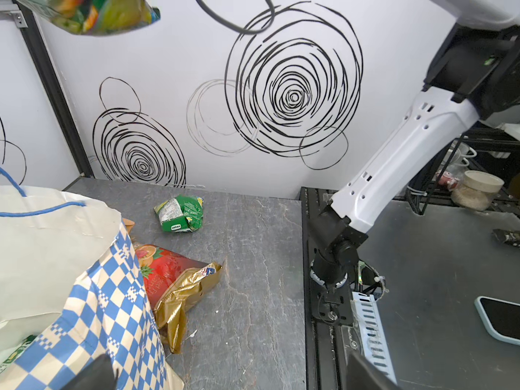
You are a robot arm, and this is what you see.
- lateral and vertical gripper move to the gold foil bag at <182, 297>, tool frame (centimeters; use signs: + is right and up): (-8, -19)
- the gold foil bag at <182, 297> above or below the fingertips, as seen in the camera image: above
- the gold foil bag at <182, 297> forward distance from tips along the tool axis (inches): 10
